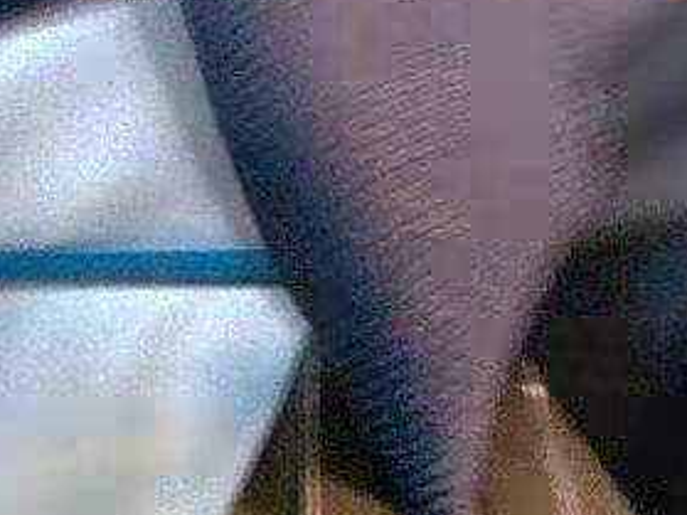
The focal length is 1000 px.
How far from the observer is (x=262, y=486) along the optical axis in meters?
0.07

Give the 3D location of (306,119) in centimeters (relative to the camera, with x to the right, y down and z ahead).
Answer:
(-0.3, -1.1, 7.6)

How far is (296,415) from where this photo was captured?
76mm

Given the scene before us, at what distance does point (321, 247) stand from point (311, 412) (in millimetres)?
12

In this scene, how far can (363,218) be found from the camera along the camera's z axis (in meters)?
0.07

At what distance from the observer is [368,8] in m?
0.08

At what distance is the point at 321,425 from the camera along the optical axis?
0.07m

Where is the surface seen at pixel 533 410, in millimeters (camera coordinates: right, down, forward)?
(14, 11, 77)

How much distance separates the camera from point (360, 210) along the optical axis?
0.07m

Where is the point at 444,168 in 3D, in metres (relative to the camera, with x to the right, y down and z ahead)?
(0.008, -0.007, 0.080)

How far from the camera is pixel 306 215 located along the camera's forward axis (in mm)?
76

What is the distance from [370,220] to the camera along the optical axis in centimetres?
7.4

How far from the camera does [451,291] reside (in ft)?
0.25
